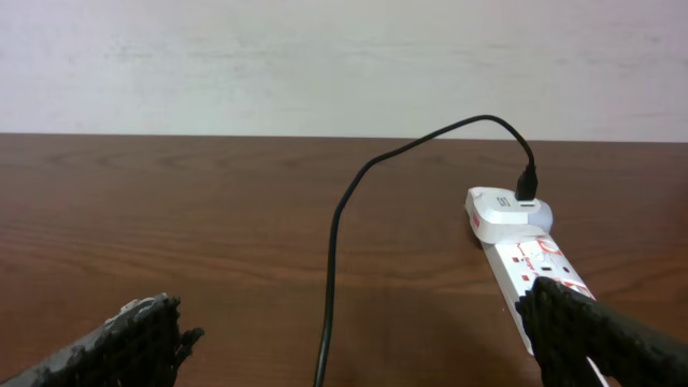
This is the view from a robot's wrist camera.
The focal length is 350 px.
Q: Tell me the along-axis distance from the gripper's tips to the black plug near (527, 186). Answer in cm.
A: Approx. 23.0 cm
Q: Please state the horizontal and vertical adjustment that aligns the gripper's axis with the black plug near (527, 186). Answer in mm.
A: 174 mm to the right, 60 mm down
